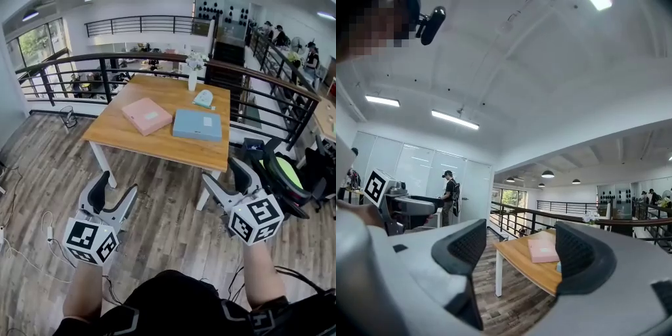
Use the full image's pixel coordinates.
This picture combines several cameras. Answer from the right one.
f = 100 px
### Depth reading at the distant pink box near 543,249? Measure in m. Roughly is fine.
0.6 meters.

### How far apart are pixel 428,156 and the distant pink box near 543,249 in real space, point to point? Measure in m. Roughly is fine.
3.6 meters.

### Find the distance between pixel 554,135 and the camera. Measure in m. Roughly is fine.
1.7 meters.

